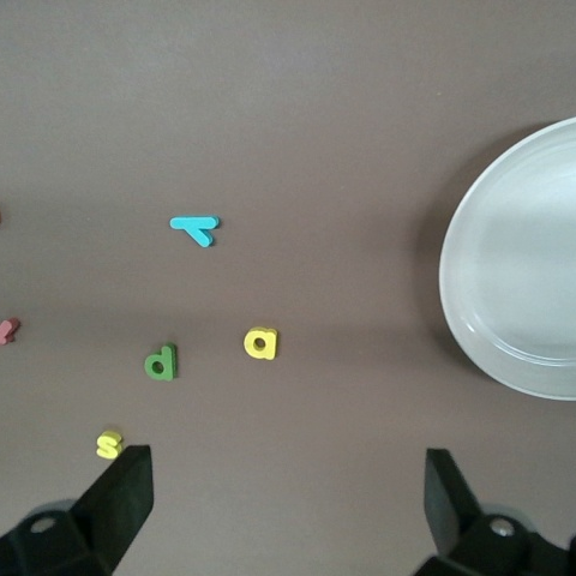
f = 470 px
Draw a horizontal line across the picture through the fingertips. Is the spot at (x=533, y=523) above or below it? Below
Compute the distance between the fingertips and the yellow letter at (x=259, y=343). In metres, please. About 0.218 meters
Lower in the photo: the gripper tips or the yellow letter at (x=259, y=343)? The gripper tips
